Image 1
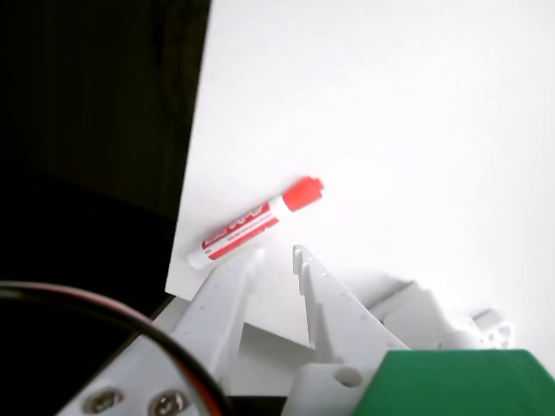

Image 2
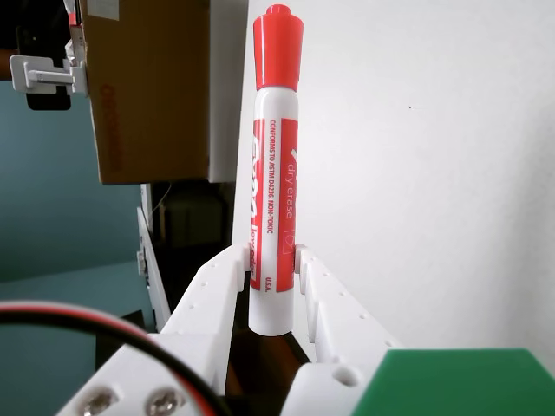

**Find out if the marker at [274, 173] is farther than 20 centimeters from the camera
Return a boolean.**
False

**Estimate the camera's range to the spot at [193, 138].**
75.6 centimeters.

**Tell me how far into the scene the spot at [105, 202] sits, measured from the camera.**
321.2 centimeters.

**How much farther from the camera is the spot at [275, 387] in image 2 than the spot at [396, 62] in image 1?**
175.9 centimeters.

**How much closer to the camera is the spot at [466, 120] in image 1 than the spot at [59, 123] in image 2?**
251.9 centimeters.

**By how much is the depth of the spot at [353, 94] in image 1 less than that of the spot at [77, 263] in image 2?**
307.2 centimeters.

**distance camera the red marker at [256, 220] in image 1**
23.1 centimeters.

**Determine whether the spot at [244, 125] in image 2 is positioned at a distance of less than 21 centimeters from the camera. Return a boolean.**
False

